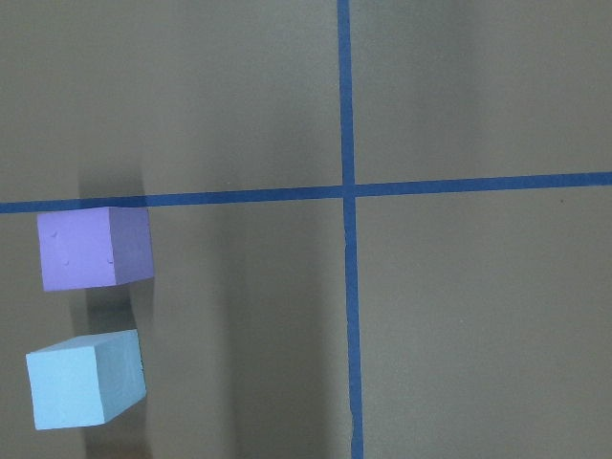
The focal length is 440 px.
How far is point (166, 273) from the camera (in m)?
0.391
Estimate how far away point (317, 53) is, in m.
0.371
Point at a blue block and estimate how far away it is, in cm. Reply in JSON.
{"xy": [86, 379], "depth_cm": 33.3}
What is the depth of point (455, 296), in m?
0.356
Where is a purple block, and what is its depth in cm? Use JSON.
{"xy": [94, 249], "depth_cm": 33.5}
